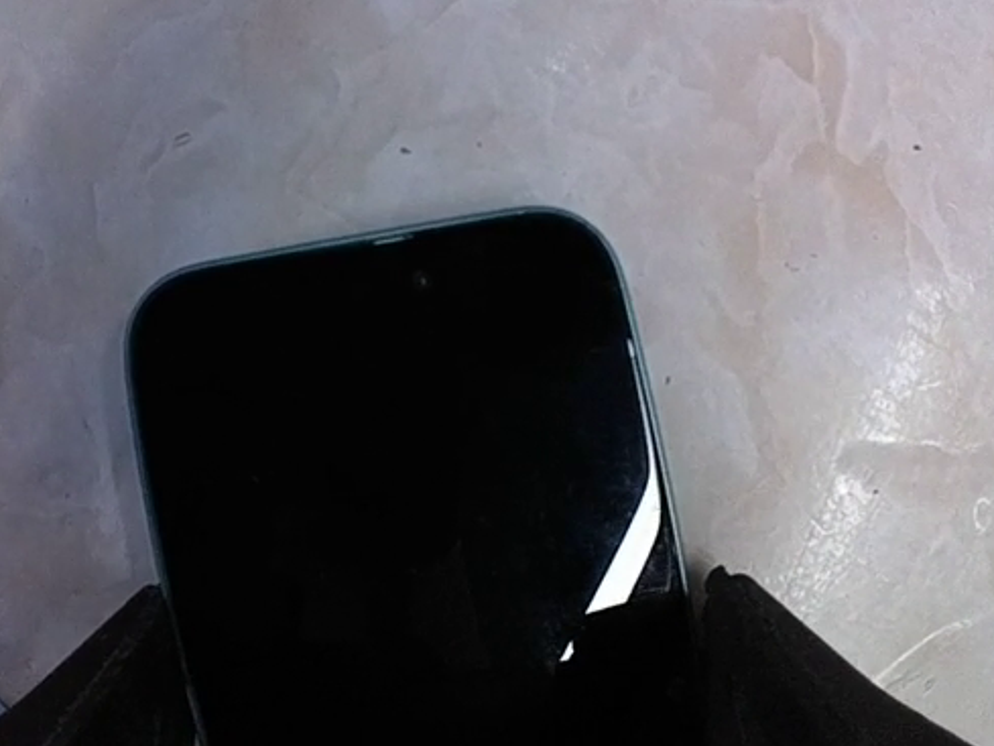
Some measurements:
(1) L/R offset to the phone seen at 401,446 from the tips? (Unit: cm)
Solution: 0.6 cm to the left
(2) How much more forward travel do the fingers need to be level with the phone seen at 401,446? (Unit: cm)
Solution: ~1.6 cm
(3) gripper cam: up or down to line up with the phone seen at 401,446?
Solution: up
